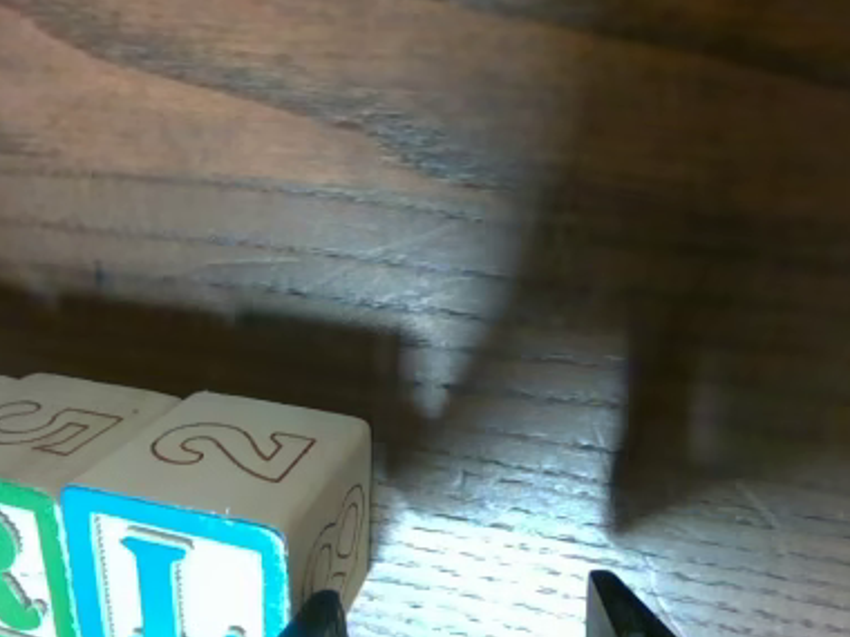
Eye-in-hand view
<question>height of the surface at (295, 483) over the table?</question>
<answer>About 20 mm.</answer>
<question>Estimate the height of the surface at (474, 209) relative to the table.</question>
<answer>About 0 mm.</answer>
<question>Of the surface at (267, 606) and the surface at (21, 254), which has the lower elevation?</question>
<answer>The surface at (21, 254).</answer>
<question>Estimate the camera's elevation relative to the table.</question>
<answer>About 93 mm.</answer>
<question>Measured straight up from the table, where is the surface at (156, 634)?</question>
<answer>About 30 mm.</answer>
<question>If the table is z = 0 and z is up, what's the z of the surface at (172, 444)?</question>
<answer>About 17 mm.</answer>
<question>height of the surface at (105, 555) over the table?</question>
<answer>About 30 mm.</answer>
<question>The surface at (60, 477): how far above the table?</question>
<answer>About 27 mm.</answer>
